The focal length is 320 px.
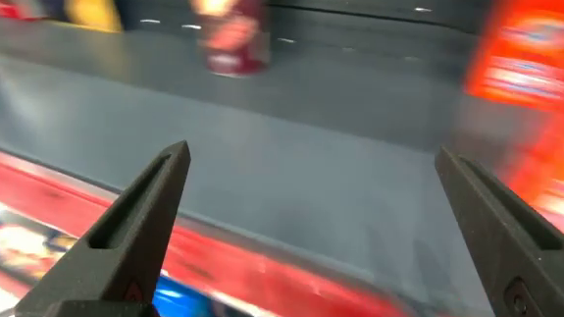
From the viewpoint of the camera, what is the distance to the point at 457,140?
287 millimetres

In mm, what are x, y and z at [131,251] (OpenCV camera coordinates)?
(-36, 23, 78)

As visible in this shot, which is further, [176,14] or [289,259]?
[176,14]

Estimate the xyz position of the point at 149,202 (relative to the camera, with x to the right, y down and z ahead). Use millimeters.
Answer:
(-37, 12, 91)

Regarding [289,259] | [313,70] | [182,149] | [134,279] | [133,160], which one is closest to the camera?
[134,279]

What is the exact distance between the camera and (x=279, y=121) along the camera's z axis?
31.1 centimetres

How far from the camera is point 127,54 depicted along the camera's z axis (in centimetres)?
43.5

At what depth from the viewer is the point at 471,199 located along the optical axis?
98mm

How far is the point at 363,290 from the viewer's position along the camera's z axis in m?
0.190

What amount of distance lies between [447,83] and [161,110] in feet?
1.050

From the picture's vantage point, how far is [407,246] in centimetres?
20.1

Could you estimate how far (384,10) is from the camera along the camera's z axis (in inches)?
14.49

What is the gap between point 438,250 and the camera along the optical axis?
0.653ft

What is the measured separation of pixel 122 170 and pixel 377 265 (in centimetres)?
20.3

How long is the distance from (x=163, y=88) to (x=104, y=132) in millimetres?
89

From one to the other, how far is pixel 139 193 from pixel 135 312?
0.140 ft

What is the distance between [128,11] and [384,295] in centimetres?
53.0

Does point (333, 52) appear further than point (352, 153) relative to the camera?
Yes

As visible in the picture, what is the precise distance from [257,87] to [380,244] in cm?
22.7

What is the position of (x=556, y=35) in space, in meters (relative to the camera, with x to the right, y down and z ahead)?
(0.254, -0.114, 0.290)

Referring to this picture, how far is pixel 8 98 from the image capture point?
344mm

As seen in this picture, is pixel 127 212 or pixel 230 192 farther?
pixel 230 192

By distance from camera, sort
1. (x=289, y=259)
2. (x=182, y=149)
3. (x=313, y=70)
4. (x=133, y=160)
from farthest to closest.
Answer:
(x=313, y=70), (x=133, y=160), (x=289, y=259), (x=182, y=149)
